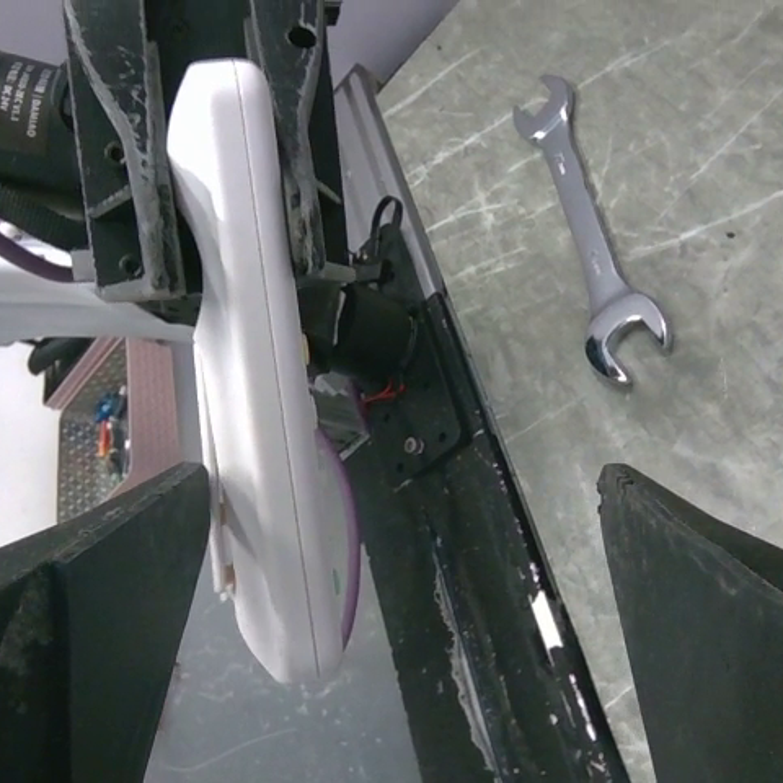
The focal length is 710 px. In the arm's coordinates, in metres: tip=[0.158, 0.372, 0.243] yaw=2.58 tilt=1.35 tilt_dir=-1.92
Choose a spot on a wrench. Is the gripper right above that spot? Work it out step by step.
Wrench: at (625, 309)
Where the gripper would land: (781, 581)
Offset right in the picture ~ -0.051 m
Offset up in the picture ~ 0.146 m
Picture right, in the arm's axes = (cos(yaw), sin(yaw)) = (cos(2.58), sin(2.58)) = (-0.846, 0.533)
Picture up, in the arm's axes = (-sin(yaw), cos(yaw)) = (-0.533, -0.846)
Move = offset right * picture right + offset up * picture up = -0.051 * (-0.846, 0.533) + 0.146 * (-0.533, -0.846) = (-0.035, -0.151) m
New position = tip + move = (0.158, 0.372) + (-0.035, -0.151) = (0.123, 0.221) m
Distance to move = sqrt((-0.035)**2 + (-0.151)**2) = 0.155 m
Lined up (within 0.02 m)? 0.155 >= 0.02, so no
